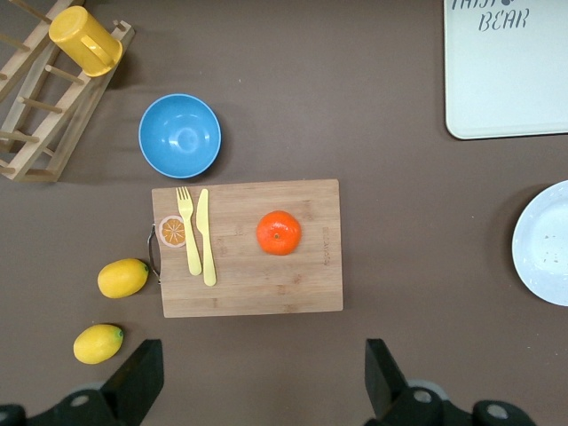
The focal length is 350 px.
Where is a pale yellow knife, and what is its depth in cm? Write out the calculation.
Location: (209, 277)
Edges: (200, 193), (209, 285)
Apparent span = √((209 - 200)² + (285 - 193)²) = 92 px
Physical span ≈ 16.6 cm
Distance = focal length × physical span / apparent span = 350 × 16.6 / 92 = 63.2 cm
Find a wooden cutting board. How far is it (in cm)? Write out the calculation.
Location: (259, 283)
Edges: (159, 252), (340, 244)
Apparent span = √((340 - 159)² + (252 - 244)²) = 181 px
Physical span ≈ 32.3 cm
Distance = focal length × physical span / apparent span = 350 × 32.3 / 181 = 62.5 cm
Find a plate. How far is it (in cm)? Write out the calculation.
Location: (541, 230)
Edges: (540, 193), (540, 296)
Apparent span = 296 - 193 = 103 px
Physical span ≈ 18.0 cm
Distance = focal length × physical span / apparent span = 350 × 18.0 / 103 = 61.2 cm
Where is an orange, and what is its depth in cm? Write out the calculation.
Location: (279, 230)
Edges: (256, 232), (301, 232)
Apparent span = 301 - 256 = 45 px
Physical span ≈ 7.3 cm
Distance = focal length × physical span / apparent span = 350 × 7.3 / 45 = 56.8 cm
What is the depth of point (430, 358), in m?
0.640
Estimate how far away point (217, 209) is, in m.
0.602
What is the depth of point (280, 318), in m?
0.638
